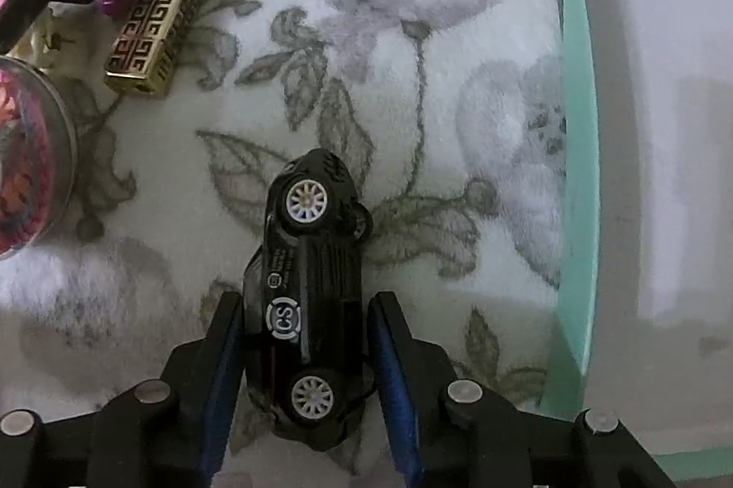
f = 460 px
> I need the image direction: is the shallow teal-rimmed box at (x=582, y=162) up or down from the black toy car in this shot?
up
> To bring the shallow teal-rimmed box at (x=582, y=162) to the black toy car, is the motion to the right or to the left in the image?
left
> Does the black toy car come in narrower than 1.8 centimeters? Write 1 for yes and 0 for no.
0
